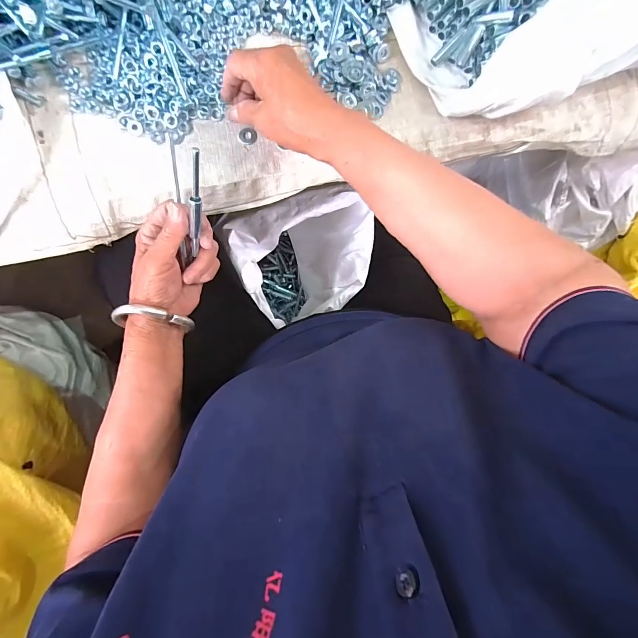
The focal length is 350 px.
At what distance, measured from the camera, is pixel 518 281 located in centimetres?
27.2

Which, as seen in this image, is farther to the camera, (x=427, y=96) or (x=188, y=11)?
(x=427, y=96)

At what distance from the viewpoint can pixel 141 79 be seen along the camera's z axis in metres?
0.340

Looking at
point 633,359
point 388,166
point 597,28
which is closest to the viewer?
point 633,359

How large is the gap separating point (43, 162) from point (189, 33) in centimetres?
20.5

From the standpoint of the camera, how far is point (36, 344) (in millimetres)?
484

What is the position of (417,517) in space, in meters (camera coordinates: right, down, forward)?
(0.049, 0.099, 0.188)

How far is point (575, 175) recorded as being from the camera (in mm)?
613

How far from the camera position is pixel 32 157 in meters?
0.324

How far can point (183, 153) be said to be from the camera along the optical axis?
35.9 cm

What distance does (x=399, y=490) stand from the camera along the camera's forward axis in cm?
20.6

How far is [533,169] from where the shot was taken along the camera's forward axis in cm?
61.0

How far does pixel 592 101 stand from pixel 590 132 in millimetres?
37

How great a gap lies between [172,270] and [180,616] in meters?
0.258

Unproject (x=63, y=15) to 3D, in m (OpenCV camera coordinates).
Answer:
(-0.249, -0.296, 0.309)

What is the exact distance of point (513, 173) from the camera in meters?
0.646

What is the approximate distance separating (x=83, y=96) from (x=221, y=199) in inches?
6.76

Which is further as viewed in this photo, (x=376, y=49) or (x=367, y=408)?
(x=376, y=49)

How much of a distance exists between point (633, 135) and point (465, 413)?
48.7 cm

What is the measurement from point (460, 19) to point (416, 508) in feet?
1.607

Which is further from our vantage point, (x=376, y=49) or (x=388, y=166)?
(x=376, y=49)

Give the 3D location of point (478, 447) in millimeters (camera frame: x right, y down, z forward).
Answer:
(89, 72, 210)

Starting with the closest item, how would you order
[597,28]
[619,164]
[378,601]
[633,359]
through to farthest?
[378,601] → [633,359] → [597,28] → [619,164]
